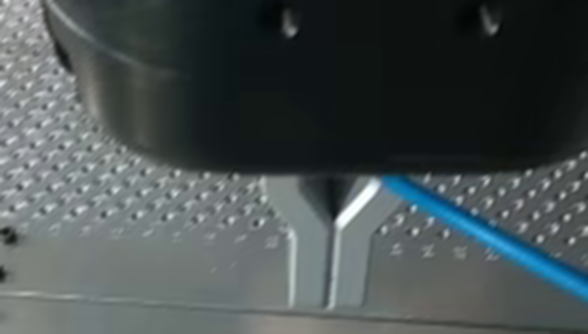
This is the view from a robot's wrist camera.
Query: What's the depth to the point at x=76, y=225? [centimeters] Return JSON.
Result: {"result_cm": 57.8}
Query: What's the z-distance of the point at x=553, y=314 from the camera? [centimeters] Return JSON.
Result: {"result_cm": 54.6}
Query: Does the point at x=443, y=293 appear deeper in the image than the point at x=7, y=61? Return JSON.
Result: {"result": false}
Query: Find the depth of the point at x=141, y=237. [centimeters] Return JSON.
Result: {"result_cm": 57.4}
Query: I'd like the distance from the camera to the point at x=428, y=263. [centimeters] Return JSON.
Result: {"result_cm": 56.9}
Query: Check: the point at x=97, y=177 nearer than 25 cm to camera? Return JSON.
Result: {"result": false}
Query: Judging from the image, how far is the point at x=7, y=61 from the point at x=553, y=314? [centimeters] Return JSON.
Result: {"result_cm": 43.5}
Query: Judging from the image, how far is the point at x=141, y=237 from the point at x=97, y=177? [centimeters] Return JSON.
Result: {"result_cm": 6.3}
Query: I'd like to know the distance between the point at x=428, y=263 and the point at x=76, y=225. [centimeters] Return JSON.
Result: {"result_cm": 22.6}
